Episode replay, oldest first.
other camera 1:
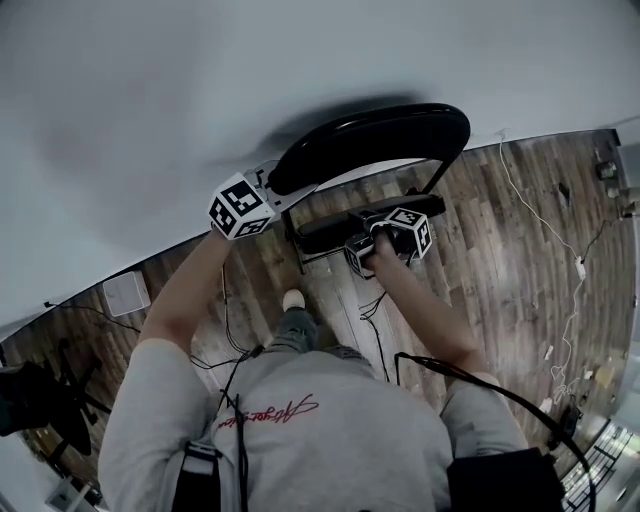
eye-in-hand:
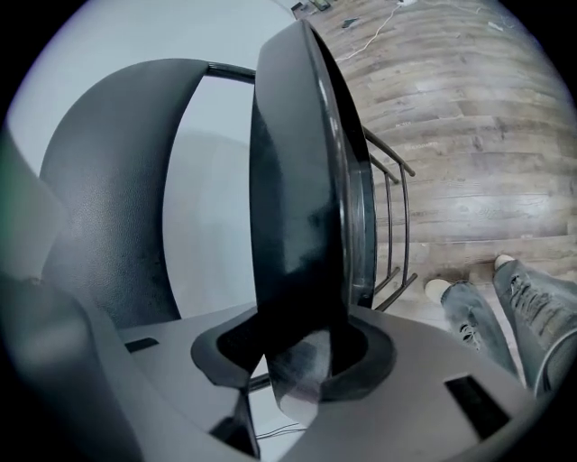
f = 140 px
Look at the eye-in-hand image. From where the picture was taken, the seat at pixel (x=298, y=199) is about 6 cm away.
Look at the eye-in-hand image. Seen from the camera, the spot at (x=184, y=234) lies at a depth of 21 cm.
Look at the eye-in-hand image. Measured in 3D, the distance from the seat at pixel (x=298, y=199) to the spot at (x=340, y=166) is 3 cm.
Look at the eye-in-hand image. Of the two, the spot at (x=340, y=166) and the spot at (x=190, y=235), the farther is the spot at (x=190, y=235).
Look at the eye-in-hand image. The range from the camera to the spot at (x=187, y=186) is 22 cm.
